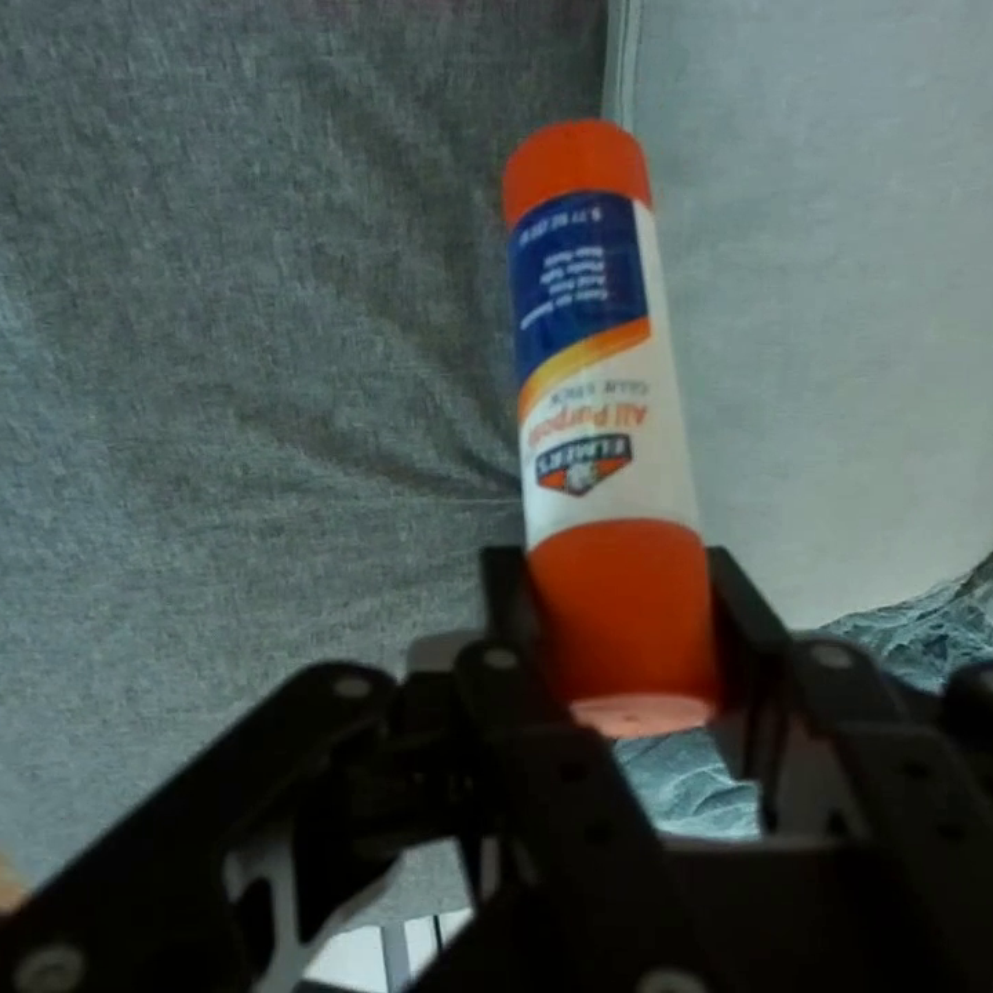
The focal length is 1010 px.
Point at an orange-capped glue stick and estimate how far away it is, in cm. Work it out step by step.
Location: (611, 508)
Edge pixels: (519, 441), (683, 417)
Span in the image = √((683 − 519)² + (441 − 417)²) = 166 px
Actual span ≈ 2.7 cm
Distance from the camera = focal length × actual span / span in the image = 1010 × 2.7 / 166 = 16.4 cm
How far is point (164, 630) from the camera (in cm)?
90.7
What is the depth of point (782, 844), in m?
0.10
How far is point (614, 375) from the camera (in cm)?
16.4
